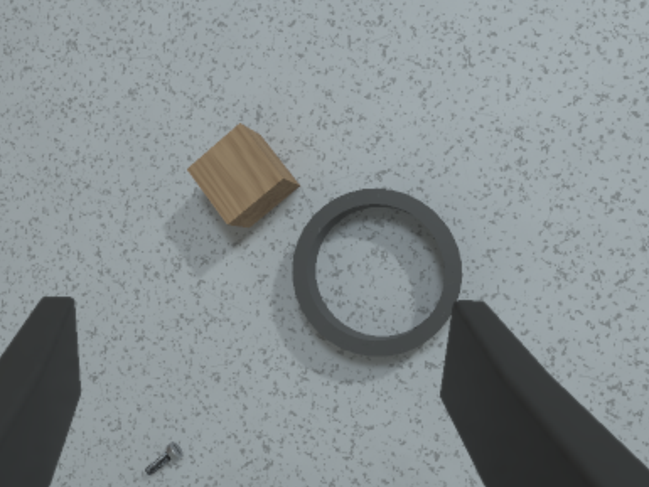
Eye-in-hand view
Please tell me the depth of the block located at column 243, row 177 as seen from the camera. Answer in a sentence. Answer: Along the camera's viewing axis, the block located at column 243, row 177 is 396 millimeters out.
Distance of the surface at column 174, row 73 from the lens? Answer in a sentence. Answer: The estimated depth of the surface at column 174, row 73 from the camera is 450 millimeters.
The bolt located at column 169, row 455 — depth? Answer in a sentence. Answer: Measured from the camera, the bolt located at column 169, row 455 is 433 millimeters away.
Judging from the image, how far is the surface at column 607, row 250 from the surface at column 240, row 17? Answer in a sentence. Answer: The surface at column 607, row 250 and the surface at column 240, row 17 are 256 millimeters apart.
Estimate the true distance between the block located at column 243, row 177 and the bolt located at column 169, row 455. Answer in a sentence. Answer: Going straight from the block located at column 243, row 177 to the bolt located at column 169, row 455 covers 181 millimeters.
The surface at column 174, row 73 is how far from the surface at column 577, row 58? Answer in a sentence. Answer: A string stretched from the surface at column 577, row 58 to the surface at column 174, row 73 would measure 241 millimeters.
